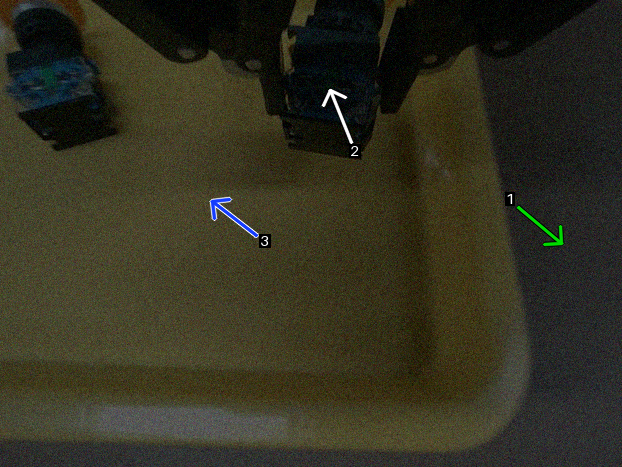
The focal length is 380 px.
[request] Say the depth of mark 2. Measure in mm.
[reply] Roughly 136 millimeters
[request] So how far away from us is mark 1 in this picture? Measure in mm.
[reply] Roughly 183 millimeters
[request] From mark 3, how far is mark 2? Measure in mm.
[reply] Roughly 80 millimeters
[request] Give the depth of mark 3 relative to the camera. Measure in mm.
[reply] Roughly 182 millimeters
